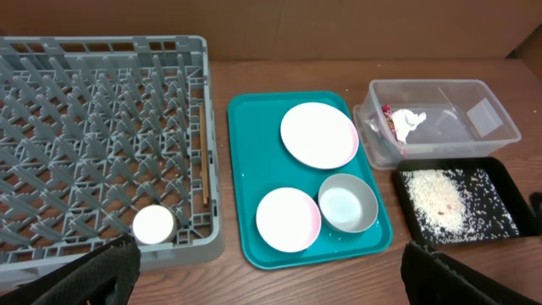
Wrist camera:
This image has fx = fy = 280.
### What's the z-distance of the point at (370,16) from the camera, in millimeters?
Roughly 710 millimeters from the viewpoint.

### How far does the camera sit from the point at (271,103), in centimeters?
Somewhere near 69.9 centimeters.

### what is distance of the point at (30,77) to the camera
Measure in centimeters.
I'd estimate 61.1 centimeters.

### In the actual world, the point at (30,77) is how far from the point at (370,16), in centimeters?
They're about 82.4 centimeters apart.

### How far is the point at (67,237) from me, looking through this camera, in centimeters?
Depth: 46.8 centimeters.

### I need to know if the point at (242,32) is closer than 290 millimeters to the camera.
no

